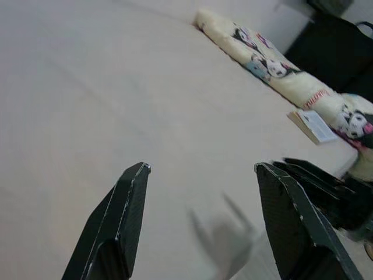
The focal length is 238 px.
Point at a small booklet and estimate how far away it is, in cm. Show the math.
Position in the image: (315, 125)
Edge pixels: (297, 110), (329, 142)
Span in pixels = sqrt((329 - 297)**2 + (142 - 110)**2) = 45 px
Real span ~ 14.2 cm
Distance = focal length * real span / span in pixels = 238 * 14.2 / 45 = 75.1 cm
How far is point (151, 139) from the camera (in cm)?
36.6
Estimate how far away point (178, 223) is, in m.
0.27
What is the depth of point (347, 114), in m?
0.87
